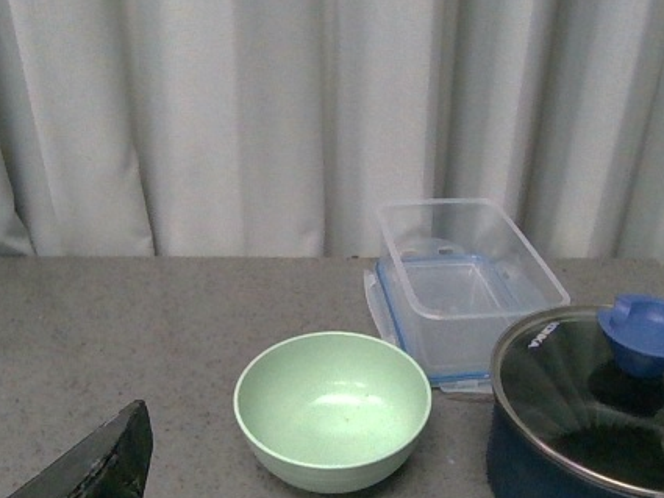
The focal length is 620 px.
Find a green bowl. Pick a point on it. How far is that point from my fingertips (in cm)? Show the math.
Where the fingertips would meet: pixel (393, 415), depth ≈ 10.0 cm
Green bowl: pixel (332, 405), depth ≈ 48.8 cm
Forward = object depth - fingertip depth = 48.8 - 10.0 = 38.8 cm
Right of the fingertips ≈ -1.7 cm
Down from the fingertips ≈ 7.9 cm
Distance = √(forward² + right² + down²) = √(38.8² + (-1.7)² + 7.9²) = 39.6 cm
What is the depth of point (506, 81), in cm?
62.9
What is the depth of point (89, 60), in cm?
58.5
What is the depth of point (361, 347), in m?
0.49
